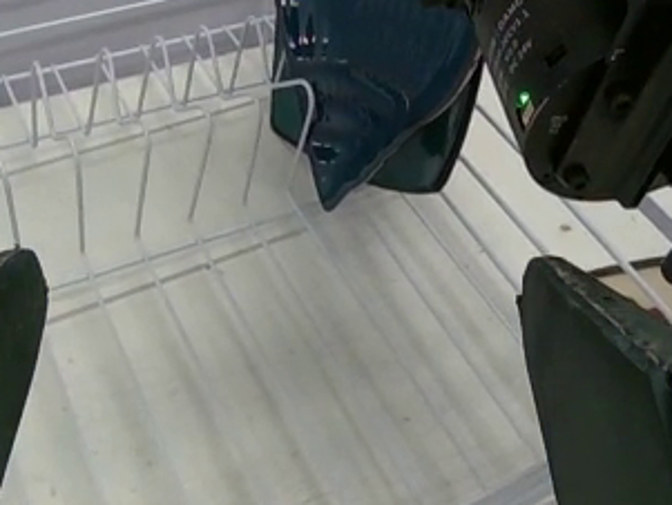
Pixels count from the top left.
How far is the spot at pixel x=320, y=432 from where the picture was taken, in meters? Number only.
0.425
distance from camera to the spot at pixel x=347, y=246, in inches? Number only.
19.6
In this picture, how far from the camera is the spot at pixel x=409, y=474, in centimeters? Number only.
41.6
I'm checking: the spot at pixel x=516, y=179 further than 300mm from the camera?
yes
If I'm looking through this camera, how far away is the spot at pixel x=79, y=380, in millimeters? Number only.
430
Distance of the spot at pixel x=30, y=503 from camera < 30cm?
no
